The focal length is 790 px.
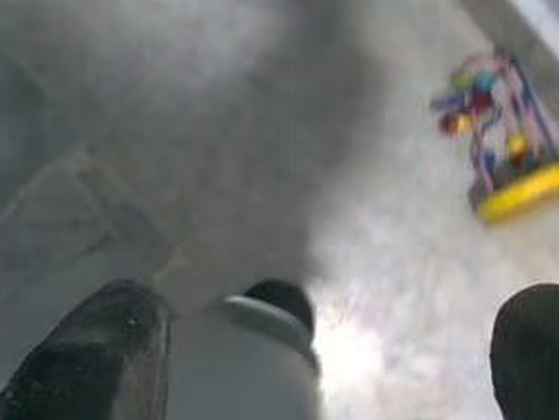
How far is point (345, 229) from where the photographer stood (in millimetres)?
629

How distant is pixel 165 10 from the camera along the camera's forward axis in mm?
631

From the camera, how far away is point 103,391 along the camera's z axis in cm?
7.0

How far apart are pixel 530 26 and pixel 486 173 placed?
12.0 centimetres

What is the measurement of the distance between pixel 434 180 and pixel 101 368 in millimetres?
570

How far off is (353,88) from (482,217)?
14.3cm

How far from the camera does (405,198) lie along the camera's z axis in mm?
627

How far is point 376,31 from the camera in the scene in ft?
2.047

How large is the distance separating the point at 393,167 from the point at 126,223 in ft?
0.713

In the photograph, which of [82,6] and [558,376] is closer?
[558,376]

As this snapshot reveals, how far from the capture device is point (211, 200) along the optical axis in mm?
632

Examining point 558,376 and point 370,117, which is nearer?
point 558,376

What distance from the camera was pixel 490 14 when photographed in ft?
1.913

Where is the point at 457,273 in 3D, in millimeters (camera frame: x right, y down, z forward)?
(140, 52, 627)

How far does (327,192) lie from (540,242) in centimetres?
17.1

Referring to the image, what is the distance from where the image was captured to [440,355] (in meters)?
0.629

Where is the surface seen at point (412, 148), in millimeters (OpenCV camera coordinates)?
(103, -47, 625)

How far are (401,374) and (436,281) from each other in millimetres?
80

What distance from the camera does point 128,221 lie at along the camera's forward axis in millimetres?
635

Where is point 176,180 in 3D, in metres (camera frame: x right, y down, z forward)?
(-0.083, -0.022, 0.633)

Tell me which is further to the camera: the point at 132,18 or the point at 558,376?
the point at 132,18
